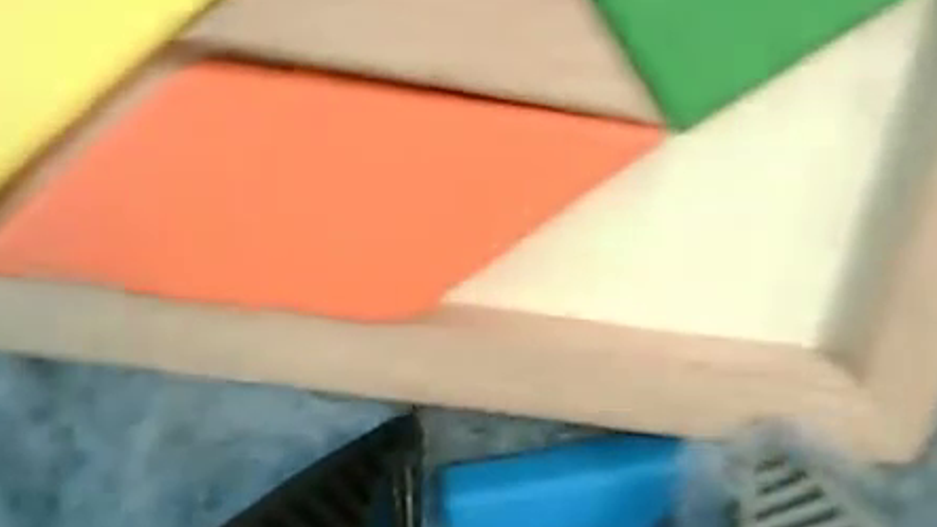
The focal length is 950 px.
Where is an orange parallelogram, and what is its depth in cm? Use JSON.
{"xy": [295, 187], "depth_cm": 10.1}
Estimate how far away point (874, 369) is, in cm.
10.7
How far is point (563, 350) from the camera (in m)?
0.111
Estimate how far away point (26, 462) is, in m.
0.129
